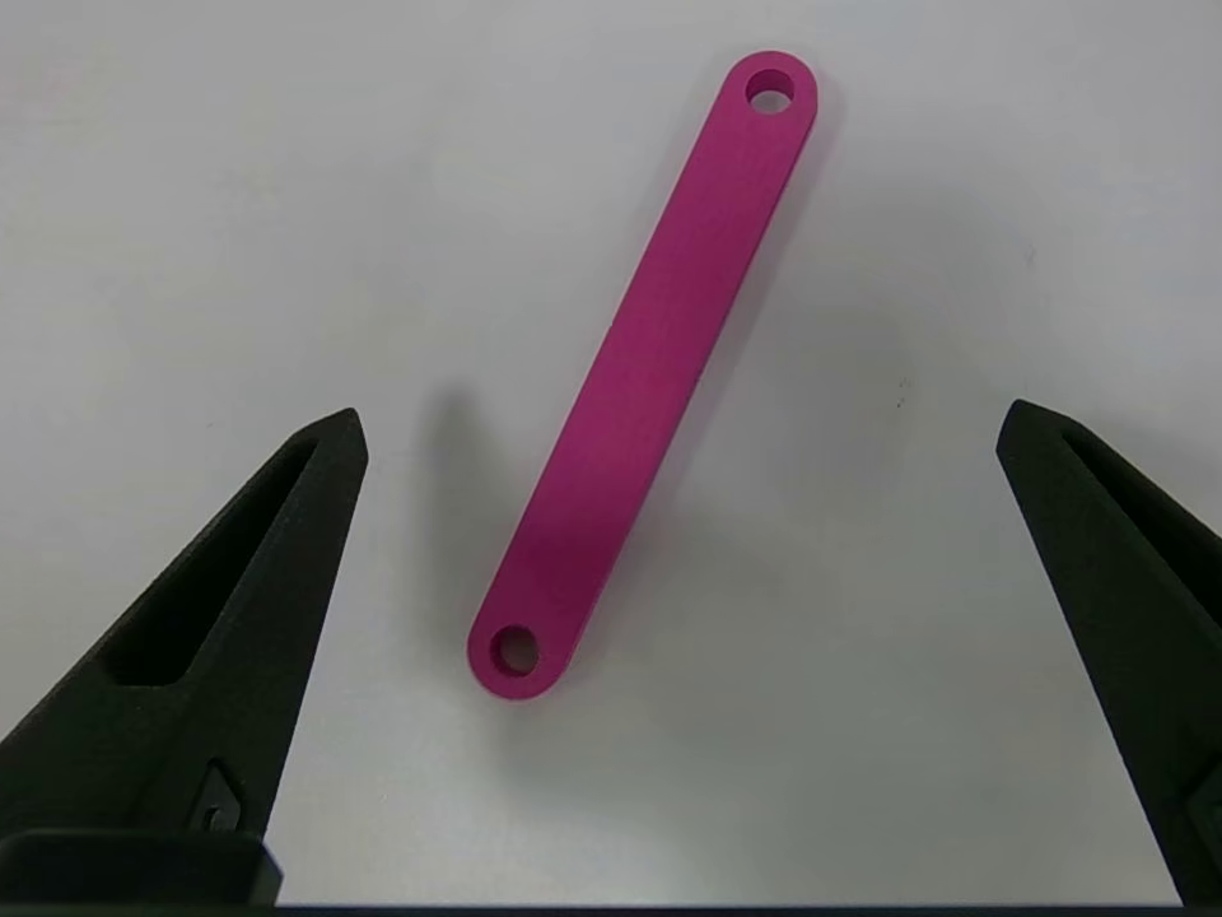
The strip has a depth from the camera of 149 mm.
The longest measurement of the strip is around 130 mm.
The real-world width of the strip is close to 19 mm.
